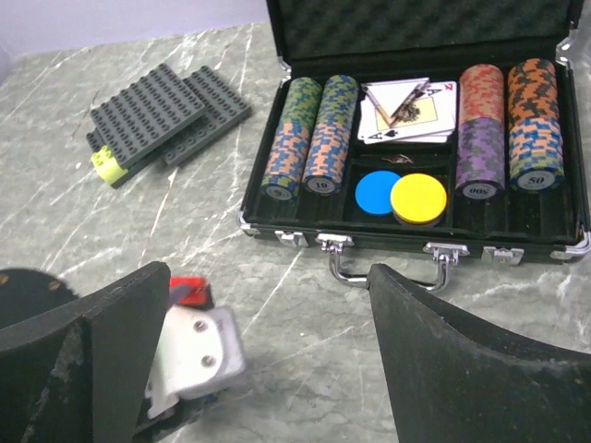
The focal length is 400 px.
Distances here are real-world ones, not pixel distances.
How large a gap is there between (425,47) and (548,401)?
45.3cm

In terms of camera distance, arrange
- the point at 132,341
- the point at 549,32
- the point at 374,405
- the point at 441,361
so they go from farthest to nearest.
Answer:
the point at 549,32 → the point at 374,405 → the point at 132,341 → the point at 441,361

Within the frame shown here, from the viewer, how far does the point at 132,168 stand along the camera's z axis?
52.7cm

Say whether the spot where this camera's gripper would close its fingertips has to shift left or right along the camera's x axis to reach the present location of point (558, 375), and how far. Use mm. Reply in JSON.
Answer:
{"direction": "right", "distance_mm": 41}

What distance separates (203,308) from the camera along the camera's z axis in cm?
23.2

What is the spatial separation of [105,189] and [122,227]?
78mm

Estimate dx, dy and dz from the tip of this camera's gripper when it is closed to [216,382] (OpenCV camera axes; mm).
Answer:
(-32, 69, 66)

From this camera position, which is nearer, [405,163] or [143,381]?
[143,381]

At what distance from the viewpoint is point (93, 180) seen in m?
0.553

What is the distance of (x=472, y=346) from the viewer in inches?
2.89

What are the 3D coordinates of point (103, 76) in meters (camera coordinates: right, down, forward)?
(-0.330, -0.250, 0.674)

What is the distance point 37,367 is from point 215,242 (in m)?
0.378

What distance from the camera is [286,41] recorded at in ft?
1.547

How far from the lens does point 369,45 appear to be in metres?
0.451

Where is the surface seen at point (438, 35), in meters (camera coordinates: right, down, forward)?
(0.150, -0.196, 0.424)

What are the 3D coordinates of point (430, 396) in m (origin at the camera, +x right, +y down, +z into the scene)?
(0.029, 0.038, 0.088)

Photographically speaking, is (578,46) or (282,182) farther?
(578,46)

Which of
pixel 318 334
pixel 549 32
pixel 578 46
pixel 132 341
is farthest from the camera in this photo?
pixel 578 46

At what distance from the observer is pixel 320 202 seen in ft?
1.367

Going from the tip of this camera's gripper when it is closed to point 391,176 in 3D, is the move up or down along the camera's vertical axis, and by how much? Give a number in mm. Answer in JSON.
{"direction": "up", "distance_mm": 63}

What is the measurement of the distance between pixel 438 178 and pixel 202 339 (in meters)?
0.278

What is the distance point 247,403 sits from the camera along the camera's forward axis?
1.159 feet

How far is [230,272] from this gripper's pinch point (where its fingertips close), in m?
0.281

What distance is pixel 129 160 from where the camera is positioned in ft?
1.557

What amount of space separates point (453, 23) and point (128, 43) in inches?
21.84

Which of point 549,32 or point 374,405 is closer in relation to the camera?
point 374,405

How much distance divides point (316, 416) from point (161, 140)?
0.352 m
